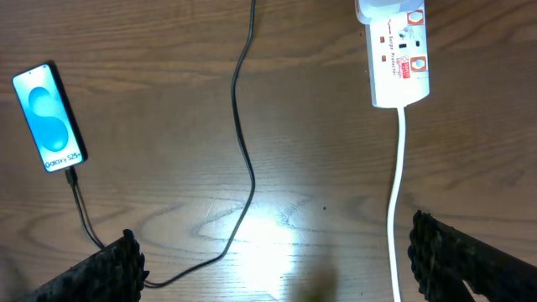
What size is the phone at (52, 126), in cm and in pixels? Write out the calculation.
True size ≈ 15.4 cm
Edges: (32, 68), (67, 166)
Size in pixels = √((67 − 32)² + (166 − 68)²) = 104 px
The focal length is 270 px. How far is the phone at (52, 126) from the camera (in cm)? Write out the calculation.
Distance = focal length × true size / size in pixels = 270 × 15.4 / 104 = 40.0 cm
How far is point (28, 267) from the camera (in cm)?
46.4
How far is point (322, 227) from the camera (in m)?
0.39
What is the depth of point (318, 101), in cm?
36.6
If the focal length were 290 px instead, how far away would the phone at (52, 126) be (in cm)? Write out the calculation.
Distance = focal length × true size / size in pixels = 290 × 15.4 / 104 = 42.9 cm
